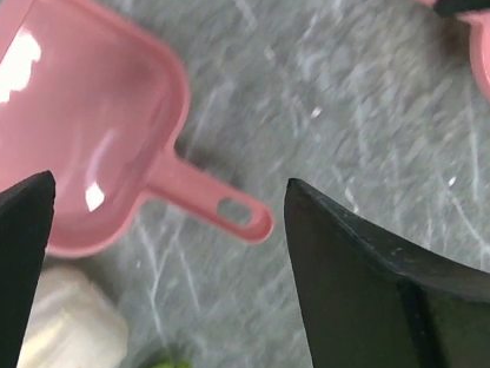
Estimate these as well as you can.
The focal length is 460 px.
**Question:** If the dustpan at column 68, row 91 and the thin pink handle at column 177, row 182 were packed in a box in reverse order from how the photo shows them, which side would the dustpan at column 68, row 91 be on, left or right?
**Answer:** Right.

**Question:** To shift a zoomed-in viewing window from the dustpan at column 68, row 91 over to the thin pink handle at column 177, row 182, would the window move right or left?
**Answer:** Right.

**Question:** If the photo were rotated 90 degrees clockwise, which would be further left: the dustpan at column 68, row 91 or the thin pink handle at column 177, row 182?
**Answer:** The thin pink handle.

